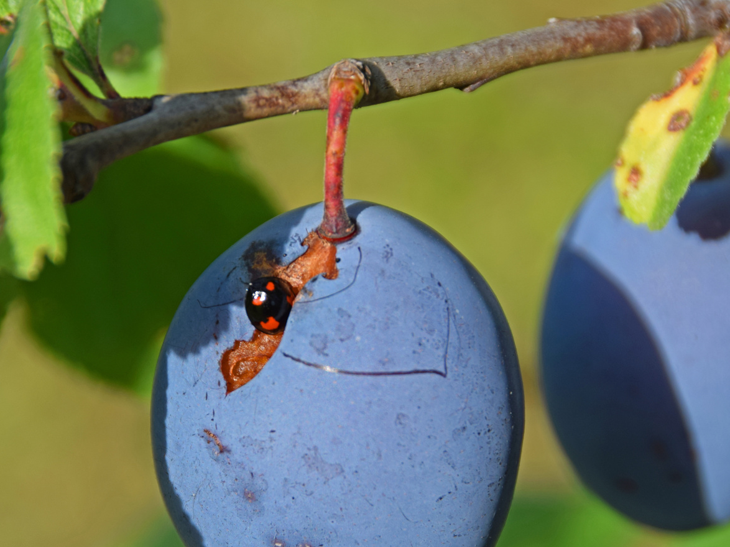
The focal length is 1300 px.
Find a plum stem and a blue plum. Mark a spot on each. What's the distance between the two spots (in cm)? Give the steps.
Plum stem: at (337, 132), depth ≈ 10.5 cm
Blue plum: at (344, 433), depth ≈ 10.5 cm
Offset across the image ≈ 2.4 cm
Depth offset = 10.5 - 10.5 = 0.0 cm
Distance = sqrt(offset across the image^2 + depth offset^2) = sqrt(2.4^2 + 0.0^2) = 2.4 cm
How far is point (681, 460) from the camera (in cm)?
14.4
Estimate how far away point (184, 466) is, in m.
0.112
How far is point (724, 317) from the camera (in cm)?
13.9
